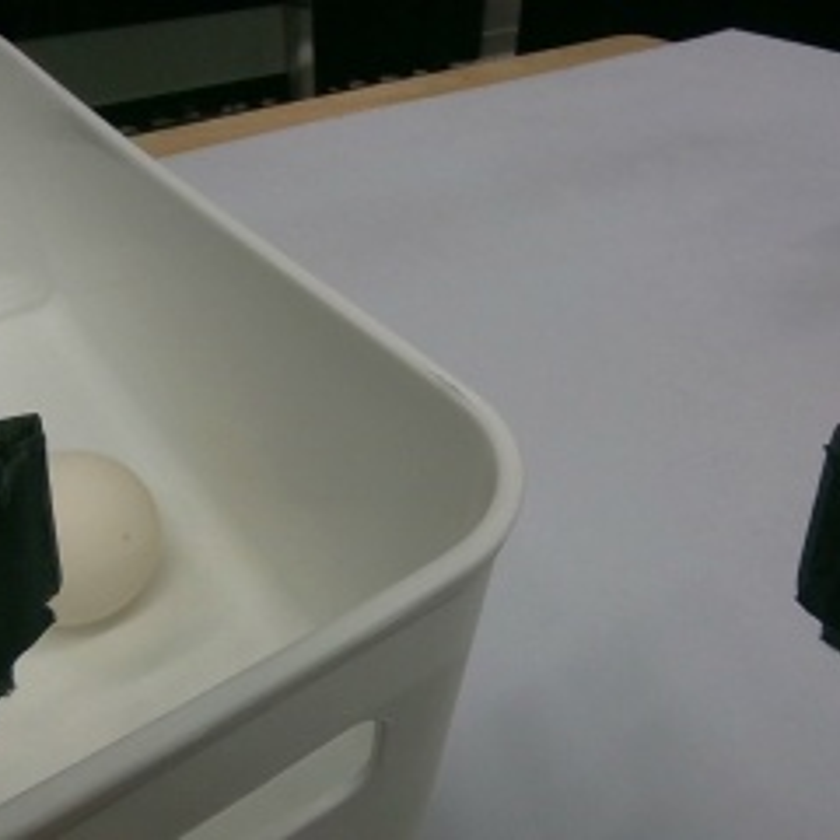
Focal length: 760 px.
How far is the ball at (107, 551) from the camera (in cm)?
18.3
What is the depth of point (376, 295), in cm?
31.0
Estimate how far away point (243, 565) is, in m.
0.196
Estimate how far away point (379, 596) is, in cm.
7.9
